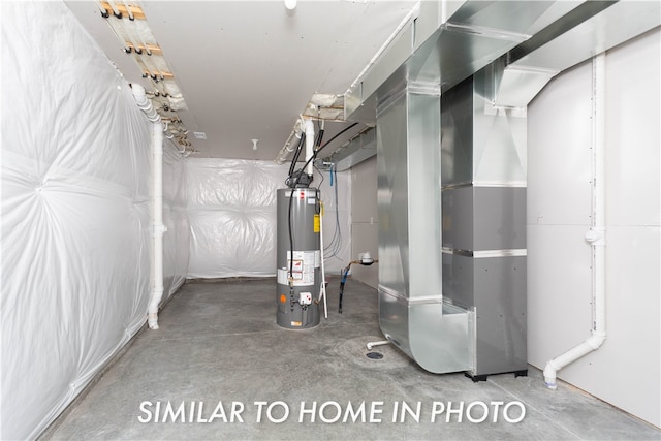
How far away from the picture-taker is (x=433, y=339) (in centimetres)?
221

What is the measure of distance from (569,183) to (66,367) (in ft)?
10.3

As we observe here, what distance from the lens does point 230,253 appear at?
5816 millimetres

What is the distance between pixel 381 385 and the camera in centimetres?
215

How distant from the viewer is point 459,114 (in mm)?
2367

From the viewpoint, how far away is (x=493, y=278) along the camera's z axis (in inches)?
87.7

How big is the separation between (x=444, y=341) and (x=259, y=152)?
13.3ft

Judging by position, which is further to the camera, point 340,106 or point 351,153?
point 351,153

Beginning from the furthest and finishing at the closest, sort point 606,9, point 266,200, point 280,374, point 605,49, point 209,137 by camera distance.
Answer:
point 266,200
point 209,137
point 280,374
point 605,49
point 606,9

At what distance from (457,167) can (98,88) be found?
8.14ft

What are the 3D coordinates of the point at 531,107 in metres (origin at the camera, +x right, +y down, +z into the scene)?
(1.48, -0.83, 2.40)

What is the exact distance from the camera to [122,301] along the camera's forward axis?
2547mm

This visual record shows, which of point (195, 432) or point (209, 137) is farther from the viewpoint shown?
point (209, 137)

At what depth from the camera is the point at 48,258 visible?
5.14 ft

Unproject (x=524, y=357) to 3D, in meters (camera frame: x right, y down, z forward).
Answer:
(1.35, 0.96, 2.27)

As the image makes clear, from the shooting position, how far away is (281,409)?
1.88m

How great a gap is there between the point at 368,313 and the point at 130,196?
2748 mm

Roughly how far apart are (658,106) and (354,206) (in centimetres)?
471

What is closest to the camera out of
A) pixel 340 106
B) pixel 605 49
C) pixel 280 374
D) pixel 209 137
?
pixel 605 49

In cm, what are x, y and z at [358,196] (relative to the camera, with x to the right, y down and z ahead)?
(52, -44, 601)

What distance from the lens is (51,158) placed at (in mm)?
1609

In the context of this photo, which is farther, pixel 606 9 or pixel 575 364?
pixel 575 364

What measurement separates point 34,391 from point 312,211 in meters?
2.39
